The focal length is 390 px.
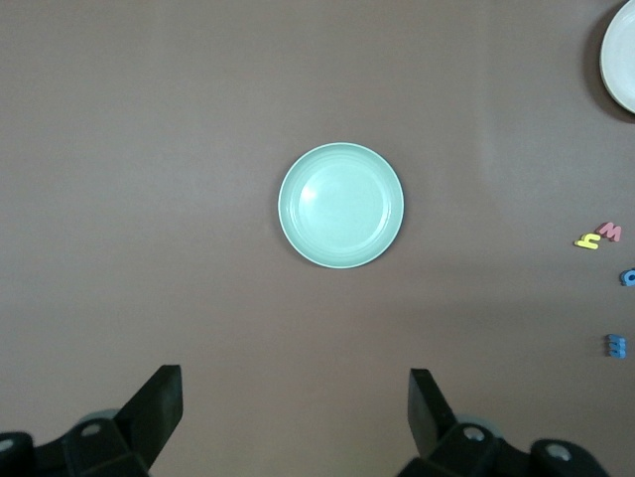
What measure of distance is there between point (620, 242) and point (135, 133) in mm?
827

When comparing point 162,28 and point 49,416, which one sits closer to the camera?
point 162,28

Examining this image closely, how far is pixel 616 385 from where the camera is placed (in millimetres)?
650

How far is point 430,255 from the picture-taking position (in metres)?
0.64

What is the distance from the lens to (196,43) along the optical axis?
625mm

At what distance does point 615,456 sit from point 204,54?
38.20 inches

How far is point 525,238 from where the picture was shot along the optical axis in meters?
0.64

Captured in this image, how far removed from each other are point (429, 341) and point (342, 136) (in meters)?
0.37

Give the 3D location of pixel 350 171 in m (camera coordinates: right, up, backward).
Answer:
(0.049, 0.116, -0.629)

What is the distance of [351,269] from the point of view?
25.39 inches

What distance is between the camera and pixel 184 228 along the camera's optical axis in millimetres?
647

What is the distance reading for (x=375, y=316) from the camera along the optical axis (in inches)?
25.58

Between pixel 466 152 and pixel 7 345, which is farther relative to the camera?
pixel 7 345

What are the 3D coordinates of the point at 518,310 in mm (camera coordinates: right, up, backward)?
(333, -114, -644)

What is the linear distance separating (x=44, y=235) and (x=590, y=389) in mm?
972

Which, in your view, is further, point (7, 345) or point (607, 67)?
point (7, 345)

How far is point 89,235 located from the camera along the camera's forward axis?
0.65 m

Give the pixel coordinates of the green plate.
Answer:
(289, 224)
